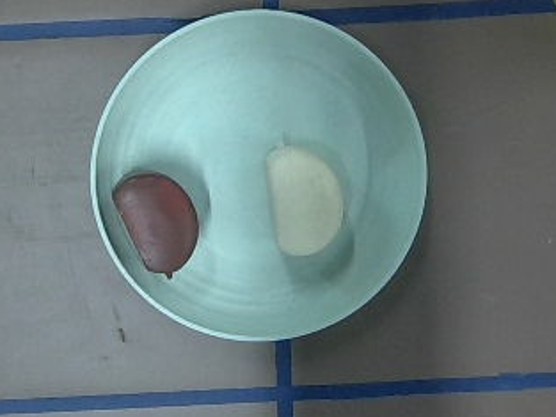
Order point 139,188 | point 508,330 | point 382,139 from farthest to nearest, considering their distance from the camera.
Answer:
point 508,330 → point 382,139 → point 139,188

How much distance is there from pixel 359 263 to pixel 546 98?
0.502 ft

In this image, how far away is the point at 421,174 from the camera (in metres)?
0.493

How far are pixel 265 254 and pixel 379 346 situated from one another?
0.313 ft

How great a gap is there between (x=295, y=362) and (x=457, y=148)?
6.71 inches

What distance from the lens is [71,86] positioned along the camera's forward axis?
49.4 cm

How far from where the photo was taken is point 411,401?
54.7 centimetres

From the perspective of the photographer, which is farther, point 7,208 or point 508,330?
point 508,330

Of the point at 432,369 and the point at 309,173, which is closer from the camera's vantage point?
the point at 309,173

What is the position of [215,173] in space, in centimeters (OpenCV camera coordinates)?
(-3.9, -2.2, 50.7)

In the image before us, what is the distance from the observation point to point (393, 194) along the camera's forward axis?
50.6 centimetres

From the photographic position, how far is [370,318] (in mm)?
535

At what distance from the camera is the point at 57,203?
507 millimetres

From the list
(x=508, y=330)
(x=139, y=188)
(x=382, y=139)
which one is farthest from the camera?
(x=508, y=330)

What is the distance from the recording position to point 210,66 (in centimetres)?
49.3

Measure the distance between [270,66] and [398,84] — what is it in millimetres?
77

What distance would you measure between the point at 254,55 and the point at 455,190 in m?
0.151

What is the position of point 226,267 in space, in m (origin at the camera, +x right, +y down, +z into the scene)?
(-0.033, 0.037, 0.518)

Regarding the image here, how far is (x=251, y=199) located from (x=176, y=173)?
49 millimetres

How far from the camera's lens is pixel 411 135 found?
0.491 metres

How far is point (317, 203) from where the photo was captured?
19.08 inches

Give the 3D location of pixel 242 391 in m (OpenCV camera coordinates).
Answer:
(-0.023, 0.118, 0.538)

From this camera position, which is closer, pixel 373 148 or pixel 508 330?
pixel 373 148
